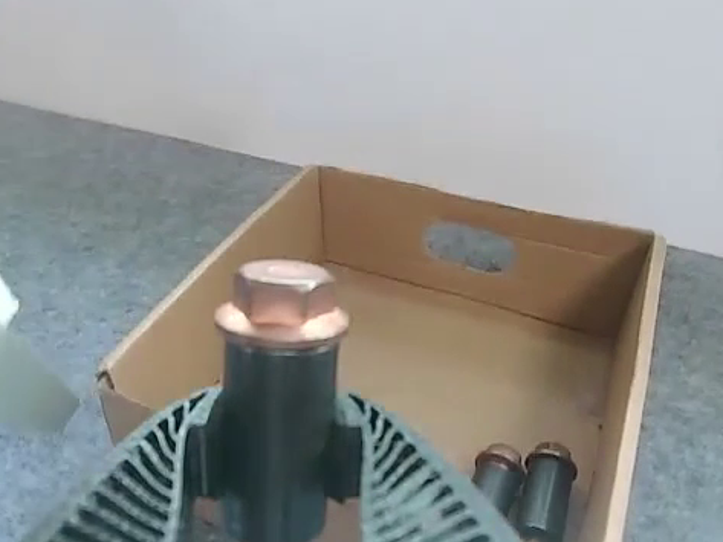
In this image, the depth of the cardboard box @ (632, 370) is roughly 27.0 cm.
The copper bolt @ (283, 301) appears at a camera distance of 10.5 cm.
The black sleeve @ (269, 422) sits 10.8 cm from the camera.
The surface at (12, 147) sits 58.0 cm from the camera.
The surface at (83, 167) sits 54.9 cm from the camera.
